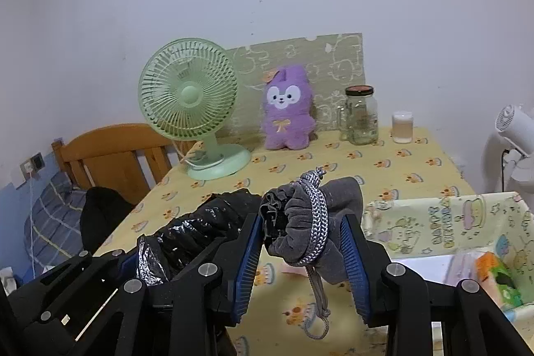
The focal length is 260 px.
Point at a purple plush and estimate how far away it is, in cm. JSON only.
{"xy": [287, 125], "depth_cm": 63.7}
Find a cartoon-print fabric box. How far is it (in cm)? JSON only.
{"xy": [496, 222], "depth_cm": 23.5}
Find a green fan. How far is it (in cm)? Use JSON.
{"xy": [187, 86], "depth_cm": 44.1}
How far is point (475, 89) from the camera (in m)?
0.637
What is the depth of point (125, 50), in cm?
68.3
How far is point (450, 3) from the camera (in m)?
0.538
